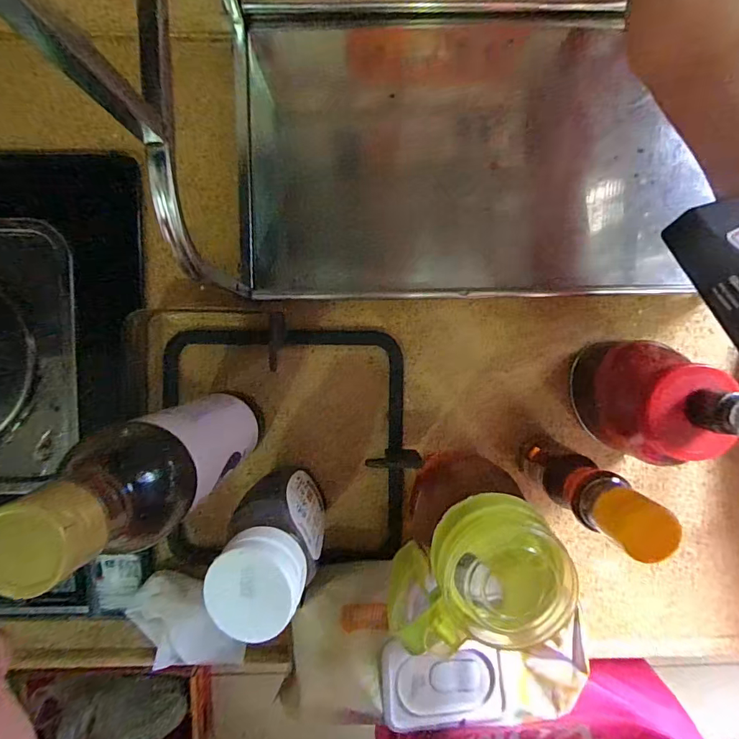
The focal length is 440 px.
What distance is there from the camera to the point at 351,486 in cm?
39.2

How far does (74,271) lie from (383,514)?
0.342 meters

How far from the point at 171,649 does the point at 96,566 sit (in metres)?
0.098

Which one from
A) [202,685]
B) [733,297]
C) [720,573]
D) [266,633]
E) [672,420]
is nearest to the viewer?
[733,297]

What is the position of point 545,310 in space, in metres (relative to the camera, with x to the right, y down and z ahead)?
(0.157, -0.053, 0.389)

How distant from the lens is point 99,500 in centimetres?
17.0

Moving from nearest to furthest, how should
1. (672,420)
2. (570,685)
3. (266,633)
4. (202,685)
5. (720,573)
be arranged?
1. (266,633)
2. (672,420)
3. (570,685)
4. (720,573)
5. (202,685)

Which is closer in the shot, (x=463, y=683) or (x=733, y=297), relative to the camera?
(x=733, y=297)

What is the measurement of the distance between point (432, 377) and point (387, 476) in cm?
9.7

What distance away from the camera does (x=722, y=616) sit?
1.304ft

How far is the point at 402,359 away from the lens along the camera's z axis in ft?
1.257

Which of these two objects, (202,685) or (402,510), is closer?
(402,510)

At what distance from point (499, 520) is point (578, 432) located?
0.591ft

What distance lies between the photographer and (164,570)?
37.8 centimetres

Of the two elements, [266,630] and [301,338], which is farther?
[301,338]

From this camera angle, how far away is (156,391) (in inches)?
14.91

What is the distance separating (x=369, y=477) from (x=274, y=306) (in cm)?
17.2

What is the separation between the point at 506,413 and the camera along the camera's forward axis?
1.284ft

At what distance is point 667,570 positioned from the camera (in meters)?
0.398

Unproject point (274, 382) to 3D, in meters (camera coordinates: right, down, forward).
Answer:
(-0.085, 0.012, 0.387)

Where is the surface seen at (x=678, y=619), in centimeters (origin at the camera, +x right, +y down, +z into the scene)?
(28.2, 22.8, 39.8)

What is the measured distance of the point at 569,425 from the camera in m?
0.390

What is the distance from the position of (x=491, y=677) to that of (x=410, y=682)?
0.207ft
